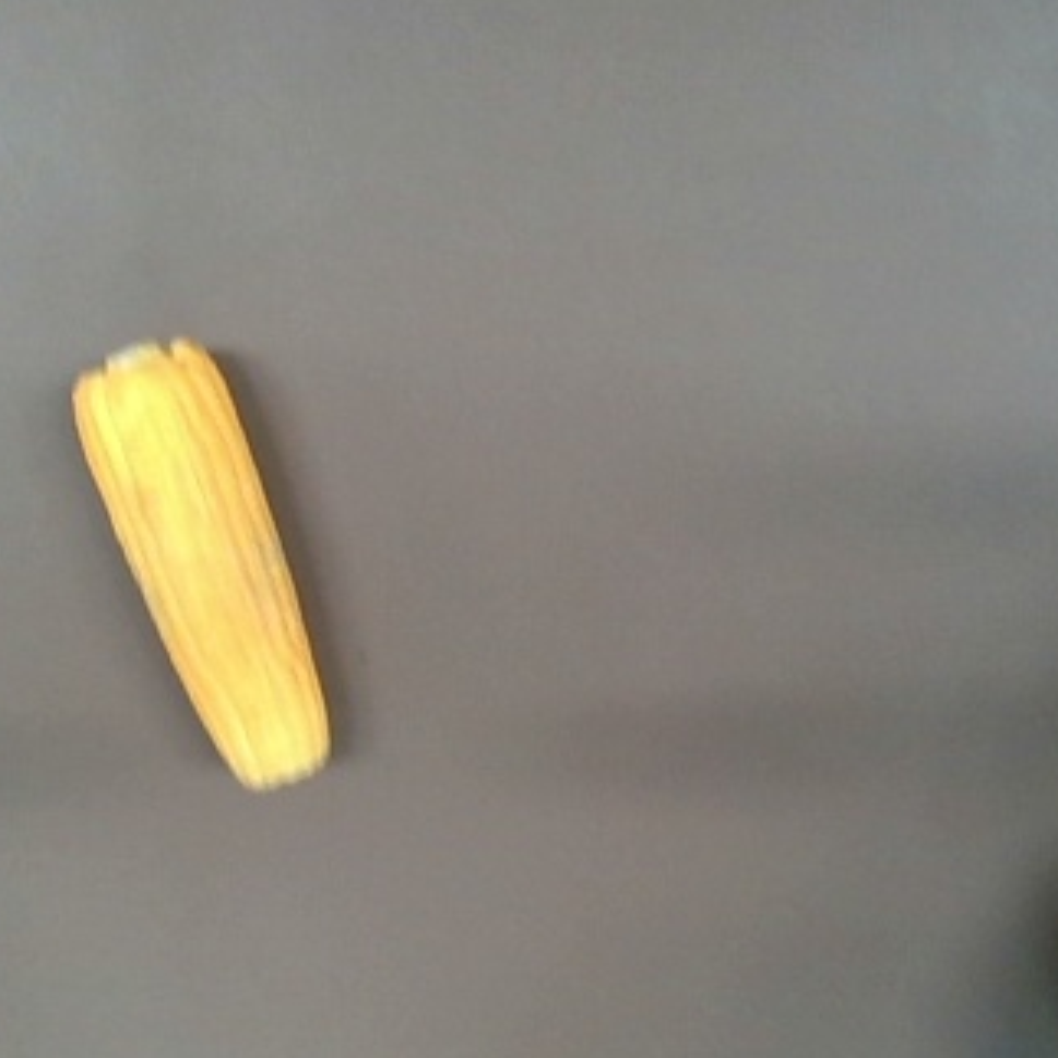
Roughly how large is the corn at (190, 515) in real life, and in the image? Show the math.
Real size ≈ 15.7 cm
Endpoints: (129, 348), (287, 782)
Size in the image = √((287 - 129)² + (782 - 348)²) = 462 px
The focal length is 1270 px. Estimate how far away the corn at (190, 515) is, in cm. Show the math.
Distance = focal length × real size / size in the image = 1270 × 15.7 / 462 = 43.2 cm
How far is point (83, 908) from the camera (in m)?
0.50
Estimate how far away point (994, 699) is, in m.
0.47
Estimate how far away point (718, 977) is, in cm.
51.1
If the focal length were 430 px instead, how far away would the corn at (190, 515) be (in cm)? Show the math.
Distance = focal length × real size / size in the image = 430 × 15.7 / 462 = 14.6 cm
